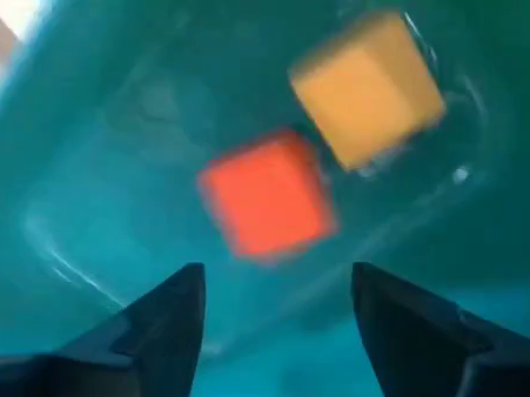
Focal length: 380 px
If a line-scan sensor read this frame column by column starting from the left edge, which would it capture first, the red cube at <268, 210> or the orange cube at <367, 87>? The red cube
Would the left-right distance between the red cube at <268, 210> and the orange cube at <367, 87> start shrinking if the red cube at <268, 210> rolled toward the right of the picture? Yes
